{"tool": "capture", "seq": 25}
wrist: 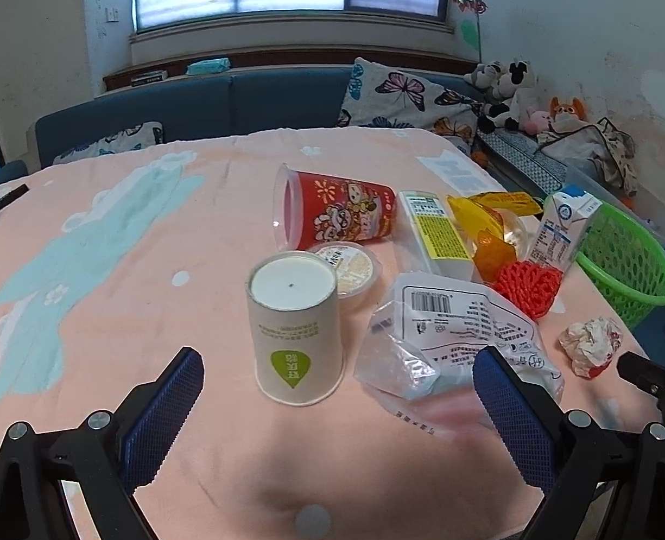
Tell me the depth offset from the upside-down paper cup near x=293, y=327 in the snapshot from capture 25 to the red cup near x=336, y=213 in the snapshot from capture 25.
Around 12.4 centimeters

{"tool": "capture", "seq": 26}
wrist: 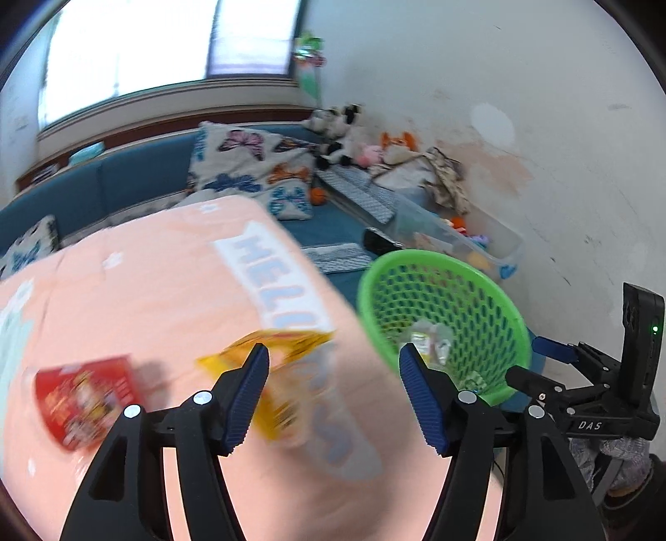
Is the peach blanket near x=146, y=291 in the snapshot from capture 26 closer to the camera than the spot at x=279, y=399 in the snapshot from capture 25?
No

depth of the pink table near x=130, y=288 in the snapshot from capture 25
Around 29.1 centimeters

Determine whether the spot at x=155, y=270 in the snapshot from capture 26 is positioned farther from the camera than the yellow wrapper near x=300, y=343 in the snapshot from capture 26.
Yes

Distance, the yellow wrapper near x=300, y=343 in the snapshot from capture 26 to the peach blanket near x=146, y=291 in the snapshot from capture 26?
Around 24.4 centimeters

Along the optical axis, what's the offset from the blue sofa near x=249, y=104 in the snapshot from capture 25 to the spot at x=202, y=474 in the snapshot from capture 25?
Around -104.2 centimeters

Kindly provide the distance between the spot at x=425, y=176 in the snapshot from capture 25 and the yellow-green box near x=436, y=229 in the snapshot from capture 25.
Around 27.6 centimeters

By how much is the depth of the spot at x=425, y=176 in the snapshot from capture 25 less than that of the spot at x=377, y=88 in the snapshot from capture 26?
50.1 centimeters

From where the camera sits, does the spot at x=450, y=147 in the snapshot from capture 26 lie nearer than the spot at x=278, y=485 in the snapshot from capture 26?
No

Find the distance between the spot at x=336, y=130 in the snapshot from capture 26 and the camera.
Around 112.3 centimeters

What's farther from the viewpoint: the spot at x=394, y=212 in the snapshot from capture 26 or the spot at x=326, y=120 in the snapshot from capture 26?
The spot at x=326, y=120 in the snapshot from capture 26

